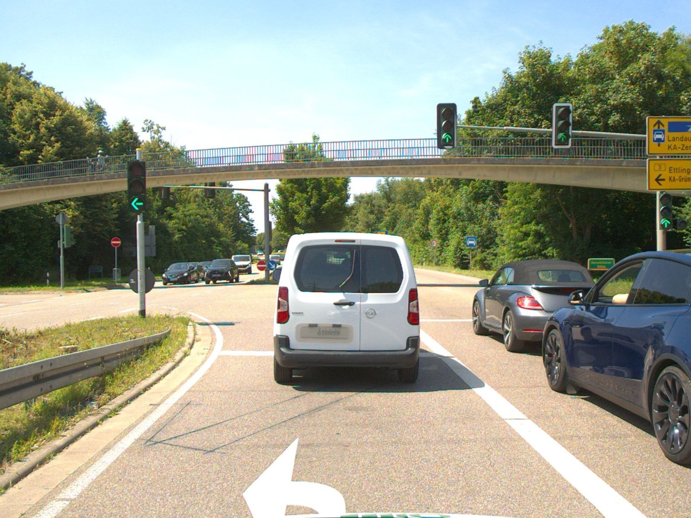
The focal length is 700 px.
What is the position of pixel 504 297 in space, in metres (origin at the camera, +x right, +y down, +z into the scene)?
(2.82, 0.65, 12.34)

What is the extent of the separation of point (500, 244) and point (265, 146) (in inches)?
907

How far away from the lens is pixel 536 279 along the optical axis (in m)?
11.5

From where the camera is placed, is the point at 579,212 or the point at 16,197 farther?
the point at 16,197

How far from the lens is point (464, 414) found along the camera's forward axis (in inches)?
270

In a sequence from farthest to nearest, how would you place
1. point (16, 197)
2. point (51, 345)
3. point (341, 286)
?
1. point (16, 197)
2. point (51, 345)
3. point (341, 286)

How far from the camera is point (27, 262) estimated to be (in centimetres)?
5188

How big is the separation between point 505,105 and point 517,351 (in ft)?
98.5

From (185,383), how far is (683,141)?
773 inches

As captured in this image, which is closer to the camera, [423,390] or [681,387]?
[681,387]

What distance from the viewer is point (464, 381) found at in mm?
8599

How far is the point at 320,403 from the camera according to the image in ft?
25.6

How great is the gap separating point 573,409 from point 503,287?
548 centimetres

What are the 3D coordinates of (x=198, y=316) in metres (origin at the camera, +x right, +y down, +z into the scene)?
(-3.84, 1.42, 18.26)

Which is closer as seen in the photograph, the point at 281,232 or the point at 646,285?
the point at 646,285

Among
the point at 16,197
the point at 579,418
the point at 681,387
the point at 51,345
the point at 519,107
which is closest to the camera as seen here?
the point at 681,387

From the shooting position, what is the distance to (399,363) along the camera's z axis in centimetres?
793

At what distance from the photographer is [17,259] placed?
166ft

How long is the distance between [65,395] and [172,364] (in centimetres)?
268

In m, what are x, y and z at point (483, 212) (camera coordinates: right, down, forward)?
(11.33, -3.67, 57.27)

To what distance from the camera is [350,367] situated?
7886 millimetres

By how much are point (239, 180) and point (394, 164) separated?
962cm

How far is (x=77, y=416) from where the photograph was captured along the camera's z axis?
6.47m
